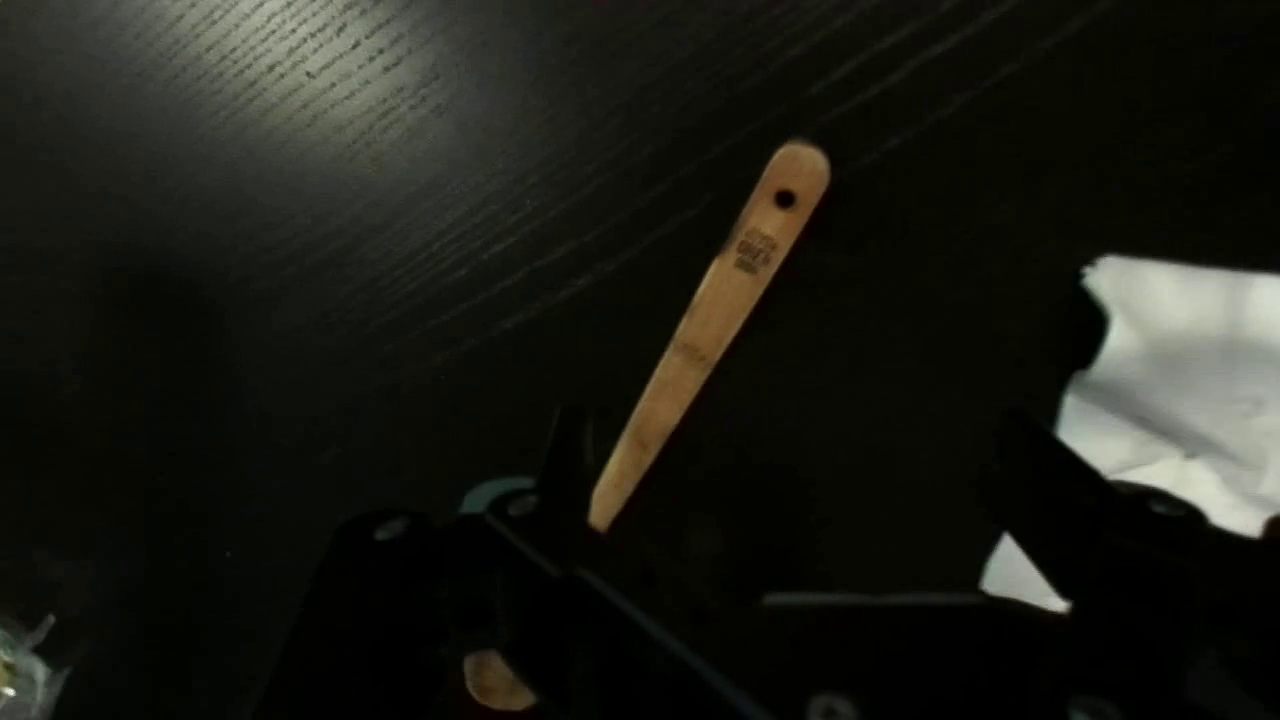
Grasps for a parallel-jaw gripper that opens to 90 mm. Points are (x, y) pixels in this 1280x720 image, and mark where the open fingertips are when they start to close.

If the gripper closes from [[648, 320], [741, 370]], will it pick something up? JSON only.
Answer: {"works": true}

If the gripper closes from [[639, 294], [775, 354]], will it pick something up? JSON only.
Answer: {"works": true}

